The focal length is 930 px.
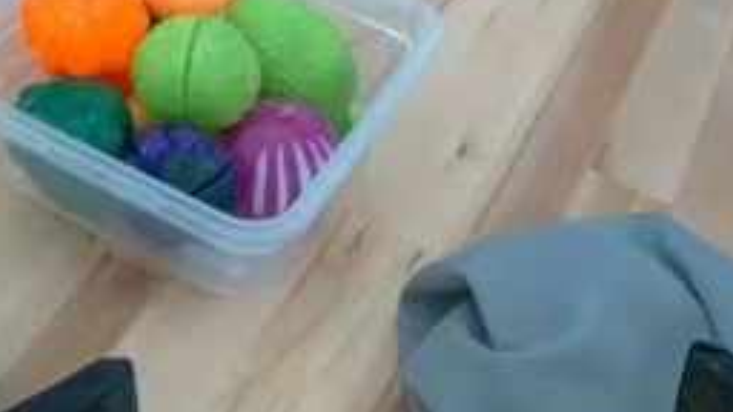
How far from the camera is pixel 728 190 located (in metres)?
0.48

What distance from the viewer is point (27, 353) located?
0.34 metres

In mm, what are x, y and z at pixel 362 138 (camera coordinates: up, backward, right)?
(26, -358, -2)

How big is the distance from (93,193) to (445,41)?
0.817ft

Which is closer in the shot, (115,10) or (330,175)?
(330,175)

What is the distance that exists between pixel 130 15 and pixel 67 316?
126mm

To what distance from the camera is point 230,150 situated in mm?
371

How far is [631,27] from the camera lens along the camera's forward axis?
0.56 meters

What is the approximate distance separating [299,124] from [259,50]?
45 millimetres

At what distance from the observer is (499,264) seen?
358 mm

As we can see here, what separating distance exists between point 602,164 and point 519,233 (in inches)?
4.58

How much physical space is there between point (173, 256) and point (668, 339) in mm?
190

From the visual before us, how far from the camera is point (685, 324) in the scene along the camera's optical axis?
0.35 metres

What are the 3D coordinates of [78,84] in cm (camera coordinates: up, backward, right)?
(4.9, -36.9, -11.6)

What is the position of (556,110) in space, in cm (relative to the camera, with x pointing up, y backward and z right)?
(5.0, -49.8, 10.0)

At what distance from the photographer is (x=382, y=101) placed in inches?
14.80

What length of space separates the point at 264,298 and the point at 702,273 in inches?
6.83

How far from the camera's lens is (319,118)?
0.39 meters

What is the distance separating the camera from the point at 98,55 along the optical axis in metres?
0.37
